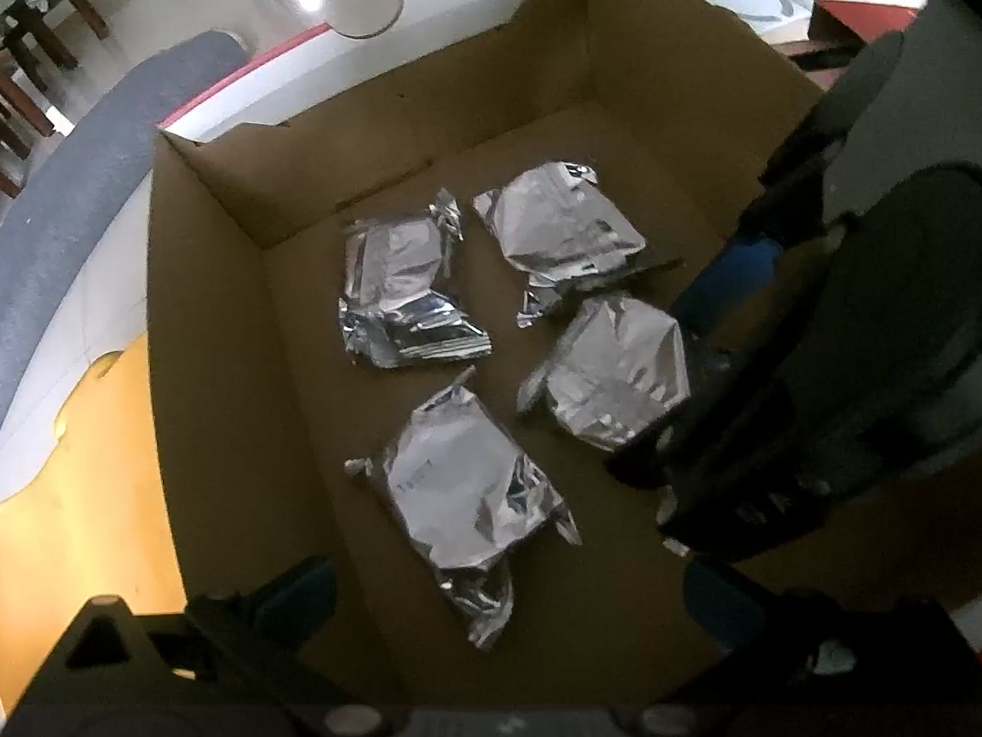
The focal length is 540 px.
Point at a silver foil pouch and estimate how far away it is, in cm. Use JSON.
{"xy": [614, 373], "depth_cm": 19.8}
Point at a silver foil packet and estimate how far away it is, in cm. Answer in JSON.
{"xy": [399, 314], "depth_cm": 22.8}
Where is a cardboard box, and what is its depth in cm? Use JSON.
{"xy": [614, 71], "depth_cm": 23.7}
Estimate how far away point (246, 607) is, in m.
0.102
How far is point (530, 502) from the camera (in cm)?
18.9
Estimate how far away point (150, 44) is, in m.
1.083
